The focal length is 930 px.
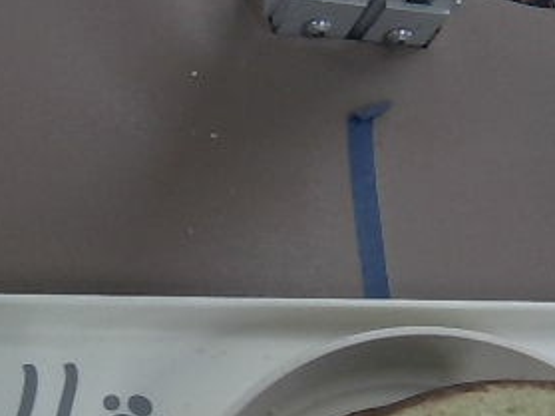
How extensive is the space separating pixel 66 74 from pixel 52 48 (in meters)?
0.01

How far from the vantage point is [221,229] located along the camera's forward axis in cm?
31.7

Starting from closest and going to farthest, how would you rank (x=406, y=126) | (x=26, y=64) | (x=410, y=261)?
(x=26, y=64)
(x=410, y=261)
(x=406, y=126)

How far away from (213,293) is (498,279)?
0.11m

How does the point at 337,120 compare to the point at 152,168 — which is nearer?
the point at 152,168

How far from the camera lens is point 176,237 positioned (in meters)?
0.31

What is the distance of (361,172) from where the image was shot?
0.35 meters

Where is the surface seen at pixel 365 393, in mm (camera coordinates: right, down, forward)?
(29, 60, 301)

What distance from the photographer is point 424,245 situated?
1.125ft

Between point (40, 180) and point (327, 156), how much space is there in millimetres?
105

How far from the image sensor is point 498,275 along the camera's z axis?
34.9 centimetres

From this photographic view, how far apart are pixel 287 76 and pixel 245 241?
0.07 m

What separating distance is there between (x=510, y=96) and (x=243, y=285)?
0.474 ft

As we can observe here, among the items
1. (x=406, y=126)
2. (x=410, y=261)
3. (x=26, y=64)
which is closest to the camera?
(x=26, y=64)

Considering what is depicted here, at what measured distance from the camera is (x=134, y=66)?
331 mm

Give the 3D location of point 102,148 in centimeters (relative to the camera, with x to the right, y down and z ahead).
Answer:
(-5.9, -2.0, 31.3)

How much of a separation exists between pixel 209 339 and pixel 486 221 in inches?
4.76

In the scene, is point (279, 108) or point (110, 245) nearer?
point (110, 245)

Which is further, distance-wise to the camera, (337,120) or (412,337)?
(337,120)

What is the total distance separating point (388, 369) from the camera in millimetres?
303

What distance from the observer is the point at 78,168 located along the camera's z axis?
307 mm

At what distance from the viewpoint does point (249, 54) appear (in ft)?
1.15

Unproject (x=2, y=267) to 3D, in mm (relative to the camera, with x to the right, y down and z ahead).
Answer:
(-86, 18, 284)
